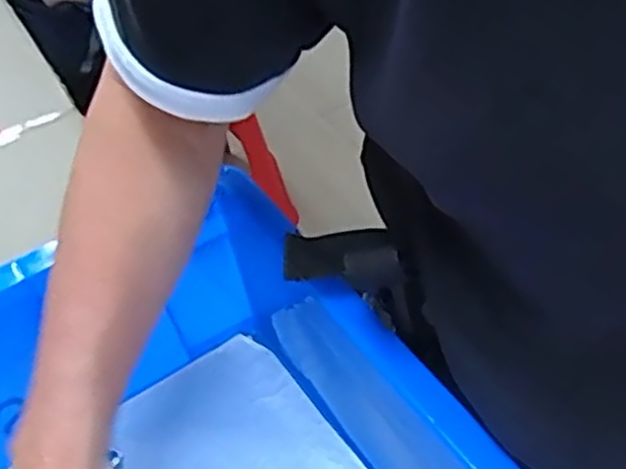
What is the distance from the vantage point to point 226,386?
524mm

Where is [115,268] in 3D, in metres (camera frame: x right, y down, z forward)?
(-0.098, 0.019, 0.369)

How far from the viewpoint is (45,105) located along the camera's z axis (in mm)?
811

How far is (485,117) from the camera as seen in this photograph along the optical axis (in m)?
0.21

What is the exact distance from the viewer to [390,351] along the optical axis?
14.69 inches

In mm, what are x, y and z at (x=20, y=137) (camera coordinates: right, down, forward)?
(-293, -92, 775)

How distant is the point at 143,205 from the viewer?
37.9 cm

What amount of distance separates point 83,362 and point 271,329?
21.1 centimetres

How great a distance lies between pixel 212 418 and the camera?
504 mm

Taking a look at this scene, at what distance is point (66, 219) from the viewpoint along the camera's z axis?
387mm

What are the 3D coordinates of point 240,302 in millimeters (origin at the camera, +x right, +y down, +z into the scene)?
(-52, 52, 535)

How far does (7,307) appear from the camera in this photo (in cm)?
43.0

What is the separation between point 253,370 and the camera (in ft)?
1.74
